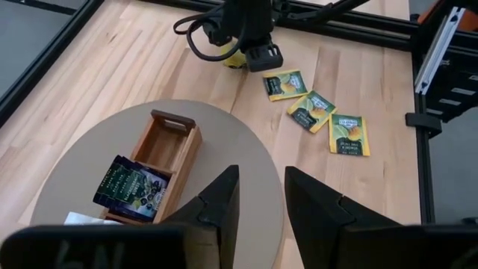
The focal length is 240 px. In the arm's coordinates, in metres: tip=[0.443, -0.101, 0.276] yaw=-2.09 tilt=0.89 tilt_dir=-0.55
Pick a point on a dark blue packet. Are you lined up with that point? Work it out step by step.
Dark blue packet: pixel (131, 183)
Spot straight below the gripper: (240, 248)
Error right in the image ≈ -0.151 m
Error up in the image ≈ 0.073 m
Image right, in the arm's axes = (cos(yaw), sin(yaw)) = (cos(-2.09), sin(-2.09)) = (-0.496, -0.868)
Image up, in the arm's axes = (-sin(yaw), cos(yaw)) = (0.868, -0.496)
Move = error right · image right + error up · image up = -0.151 · (-0.496, -0.868) + 0.073 · (0.868, -0.496) = (0.138, 0.095) m
New position = tip + move = (0.443, -0.101) + (0.138, 0.095) = (0.581, -0.006) m
Length of the move = √(0.138² + 0.095²) = 0.168 m
Lined up (within 0.02 m)? 0.168 ≥ 0.02, so no
